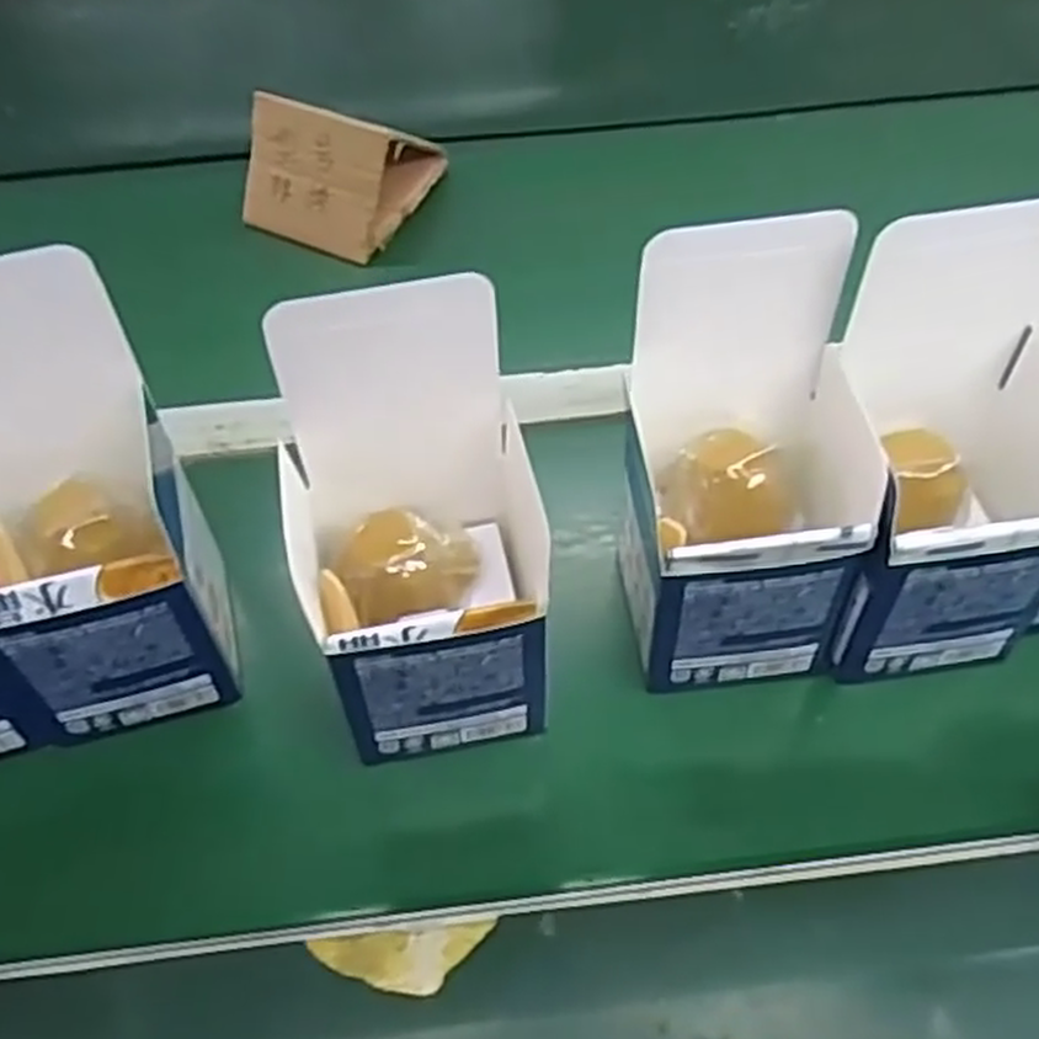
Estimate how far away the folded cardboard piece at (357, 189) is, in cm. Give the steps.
Edges: (251, 109), (446, 170)
True size ~ 13.5 cm
Size in pixels = sqrt((446 - 251)**2 + (170 - 109)**2) = 204 px
Focal length ~ 970 px
Distance from the camera = focal length * true size / size in pixels = 970 * 13.5 / 204 = 64.2 cm
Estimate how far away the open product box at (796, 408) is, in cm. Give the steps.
Edges: (753, 219), (750, 682)
True size ~ 18.7 cm
Size in pixels = sqrt((753 - 750)**2 + (682 - 219)**2) = 463 px
Distance from the camera = focal length * true size / size in pixels = 970 * 18.7 / 463 = 39.2 cm
